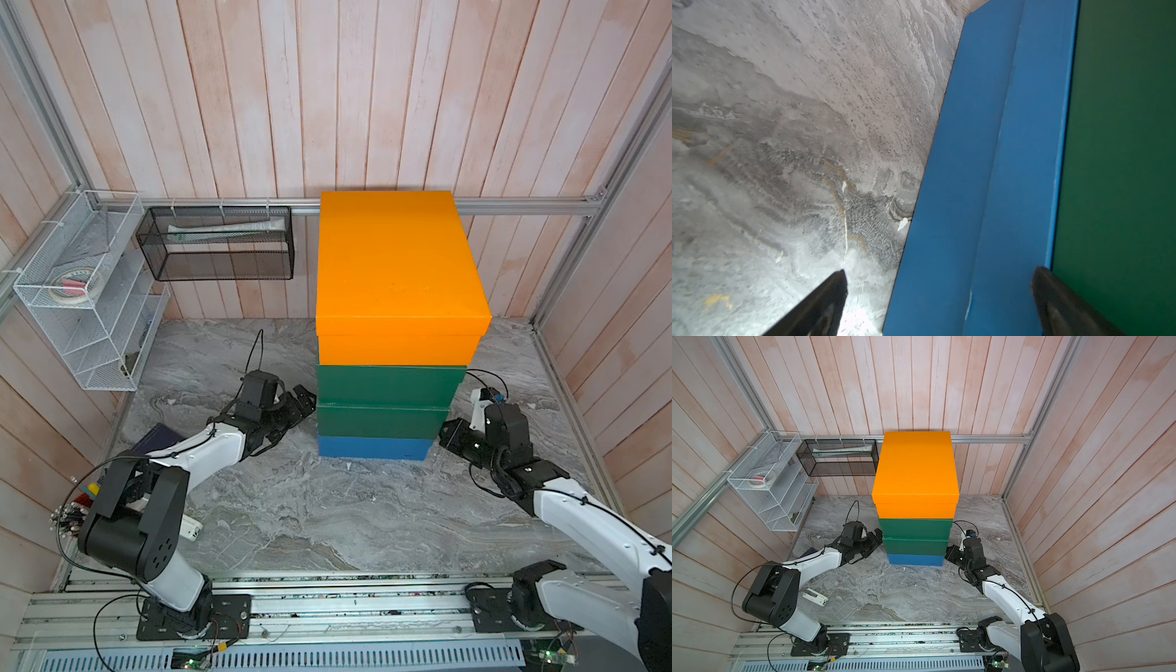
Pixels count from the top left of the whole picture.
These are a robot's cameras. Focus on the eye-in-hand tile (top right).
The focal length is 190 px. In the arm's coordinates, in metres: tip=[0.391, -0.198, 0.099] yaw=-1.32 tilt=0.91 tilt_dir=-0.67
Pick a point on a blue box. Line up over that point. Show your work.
Blue box: at (982, 170)
Going straight down, the gripper lands at: (866, 238)
Error right in the image ≈ 0.056 m
Error up in the image ≈ 0.050 m
Image right, in the arm's axes = (cos(yaw), sin(yaw)) = (cos(-1.32), sin(-1.32)) = (0.248, -0.969)
Image up, in the arm's axes = (-sin(yaw), cos(yaw)) = (0.969, 0.248)
Move = error right * image right + error up * image up = 0.056 * (0.248, -0.969) + 0.050 * (0.969, 0.248) = (0.062, -0.042) m
New position = tip + move = (0.391, -0.198) + (0.062, -0.042) = (0.453, -0.240) m
Distance to move = sqrt(0.062^2 + (-0.042)^2) = 0.075 m
Lined up before the move (within 0.02 m)? 0.075 >= 0.02, so no
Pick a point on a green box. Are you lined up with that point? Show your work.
Green box: at (1146, 141)
Going straight down, the gripper lands at: (866, 238)
Error right in the image ≈ 0.062 m
Error up in the image ≈ 0.061 m
Image right, in the arm's axes = (cos(yaw), sin(yaw)) = (cos(-1.32), sin(-1.32)) = (0.248, -0.969)
Image up, in the arm's axes = (-sin(yaw), cos(yaw)) = (0.969, 0.248)
Move = error right * image right + error up * image up = 0.062 * (0.248, -0.969) + 0.061 * (0.969, 0.248) = (0.074, -0.045) m
New position = tip + move = (0.391, -0.198) + (0.074, -0.045) = (0.465, -0.243) m
Distance to move = sqrt(0.074^2 + (-0.045)^2) = 0.087 m
Lined up (within 0.02 m)? 0.087 >= 0.02, so no
